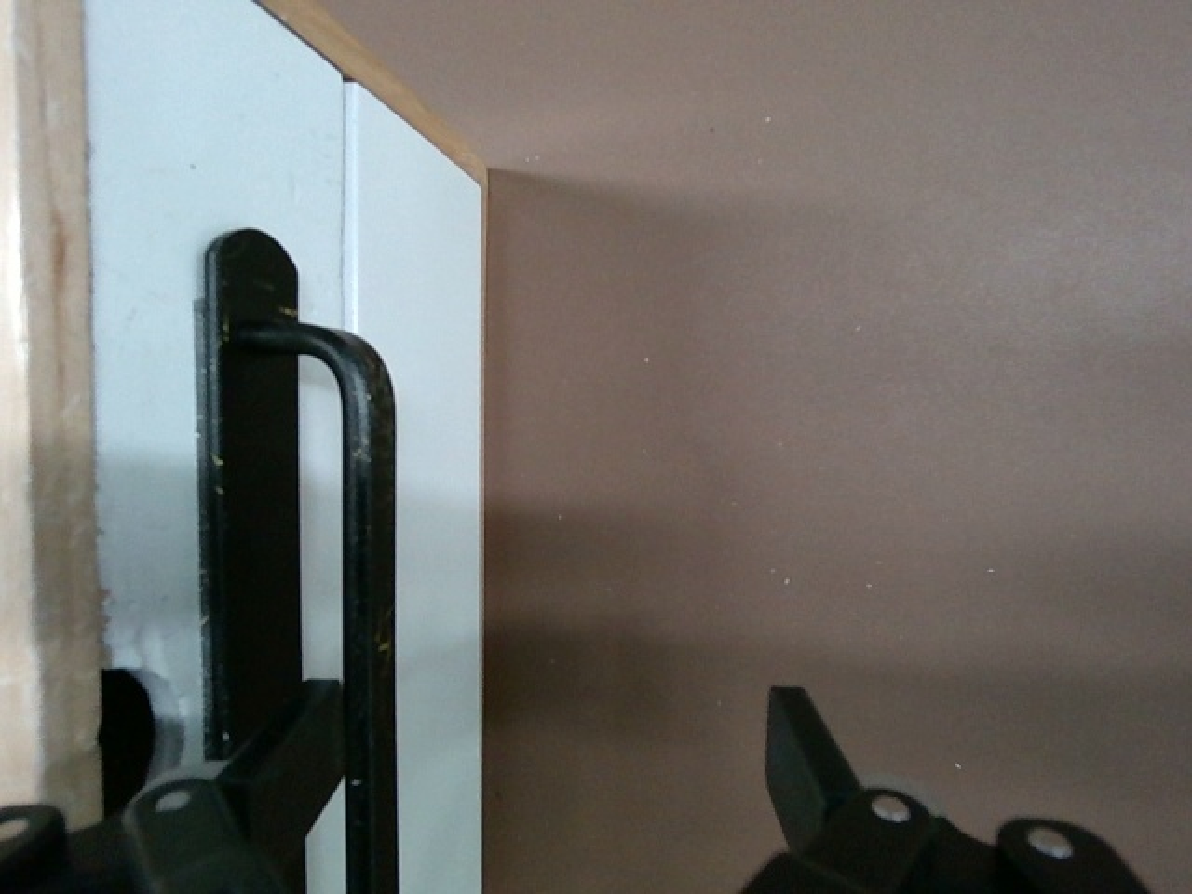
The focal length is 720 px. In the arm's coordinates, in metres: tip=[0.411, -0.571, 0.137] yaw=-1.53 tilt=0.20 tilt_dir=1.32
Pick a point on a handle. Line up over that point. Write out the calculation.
Handle: pixel (375, 561)
Where the gripper would land: (643, 590)
Gap right in the picture ≈ -0.040 m
Gap up in the picture ≈ 0.039 m
Picture right, in the arm's axes = (cos(yaw), sin(yaw)) = (cos(-1.53), sin(-1.53)) = (0.041, -0.999)
Picture up, in the arm's axes = (-sin(yaw), cos(yaw)) = (0.999, 0.041)
Move = gap right × picture right + gap up × picture up = -0.040 × (0.041, -0.999) + 0.039 × (0.999, 0.041) = (0.037, 0.042) m
New position = tip + move = (0.411, -0.571) + (0.037, 0.042) = (0.448, -0.529) m
Length of the move = √(0.037² + 0.042²) = 0.056 m
Lined up before moving (within 0.02 m)? 0.056 ≥ 0.02, so no
